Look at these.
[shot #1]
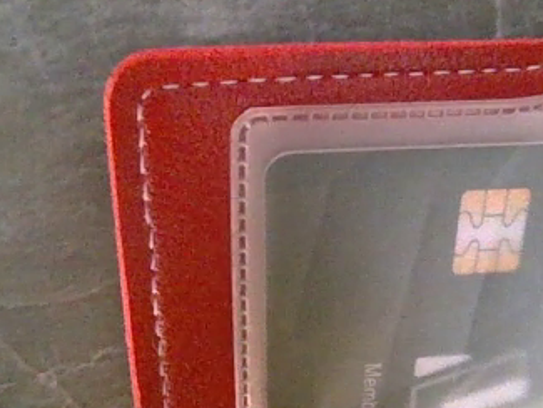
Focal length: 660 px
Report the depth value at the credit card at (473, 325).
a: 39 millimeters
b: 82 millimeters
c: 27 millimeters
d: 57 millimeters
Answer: b
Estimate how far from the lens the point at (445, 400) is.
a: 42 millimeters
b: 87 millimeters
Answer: b
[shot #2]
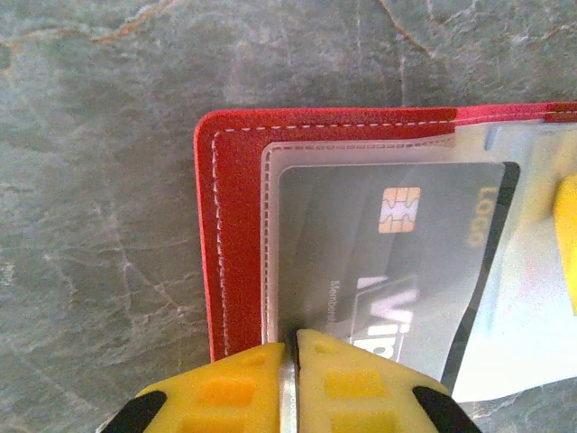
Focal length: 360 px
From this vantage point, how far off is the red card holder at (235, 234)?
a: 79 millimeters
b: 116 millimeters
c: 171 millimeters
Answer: a
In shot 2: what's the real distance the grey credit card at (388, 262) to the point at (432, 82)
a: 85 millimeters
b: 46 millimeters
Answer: b
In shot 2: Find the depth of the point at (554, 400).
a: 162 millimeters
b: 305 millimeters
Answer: a
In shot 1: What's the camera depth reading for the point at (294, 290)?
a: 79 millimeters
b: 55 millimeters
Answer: a
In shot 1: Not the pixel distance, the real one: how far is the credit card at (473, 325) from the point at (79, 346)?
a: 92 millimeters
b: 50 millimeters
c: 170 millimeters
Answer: b
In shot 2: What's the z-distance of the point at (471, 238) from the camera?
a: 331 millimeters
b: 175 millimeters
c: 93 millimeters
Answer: c
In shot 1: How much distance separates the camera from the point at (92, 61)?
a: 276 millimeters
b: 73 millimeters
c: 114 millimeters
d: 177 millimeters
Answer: b
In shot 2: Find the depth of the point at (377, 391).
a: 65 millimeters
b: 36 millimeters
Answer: a
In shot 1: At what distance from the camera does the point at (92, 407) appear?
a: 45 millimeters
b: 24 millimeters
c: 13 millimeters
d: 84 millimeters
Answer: d
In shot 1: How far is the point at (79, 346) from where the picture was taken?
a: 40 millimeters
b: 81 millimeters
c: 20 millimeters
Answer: b
